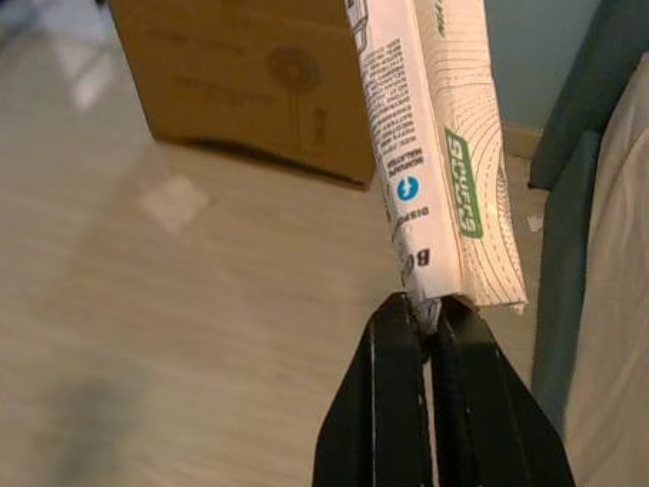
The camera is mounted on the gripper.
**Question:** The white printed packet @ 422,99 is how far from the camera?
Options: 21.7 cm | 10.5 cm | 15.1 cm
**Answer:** 10.5 cm

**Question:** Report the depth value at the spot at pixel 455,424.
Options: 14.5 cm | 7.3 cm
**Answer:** 7.3 cm

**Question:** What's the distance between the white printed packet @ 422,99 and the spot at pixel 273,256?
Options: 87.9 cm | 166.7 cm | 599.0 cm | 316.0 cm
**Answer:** 87.9 cm

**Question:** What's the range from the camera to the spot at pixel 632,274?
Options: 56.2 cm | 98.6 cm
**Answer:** 56.2 cm

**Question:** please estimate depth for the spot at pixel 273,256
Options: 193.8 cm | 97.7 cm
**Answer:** 97.7 cm

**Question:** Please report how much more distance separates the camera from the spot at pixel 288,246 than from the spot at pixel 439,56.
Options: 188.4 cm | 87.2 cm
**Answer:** 87.2 cm

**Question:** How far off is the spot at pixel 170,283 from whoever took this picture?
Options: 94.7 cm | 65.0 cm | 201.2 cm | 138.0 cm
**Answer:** 94.7 cm

